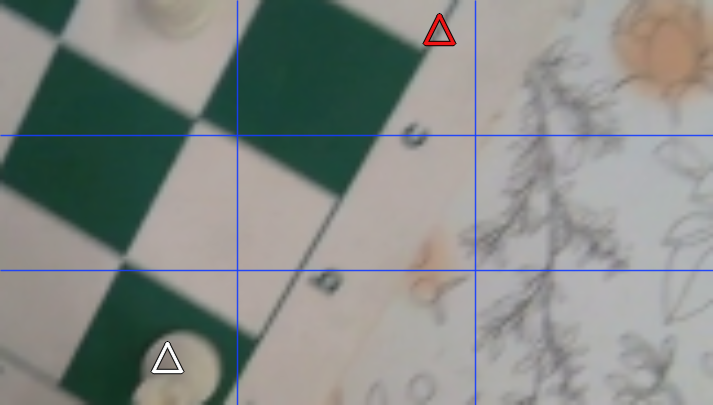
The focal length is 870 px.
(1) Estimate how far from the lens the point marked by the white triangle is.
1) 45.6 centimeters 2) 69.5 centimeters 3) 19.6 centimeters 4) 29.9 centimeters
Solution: 3
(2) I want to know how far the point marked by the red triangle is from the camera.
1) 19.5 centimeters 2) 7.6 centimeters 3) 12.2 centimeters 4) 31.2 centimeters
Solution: 1
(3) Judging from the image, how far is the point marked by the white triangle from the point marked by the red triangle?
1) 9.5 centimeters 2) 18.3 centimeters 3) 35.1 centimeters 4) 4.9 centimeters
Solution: 1
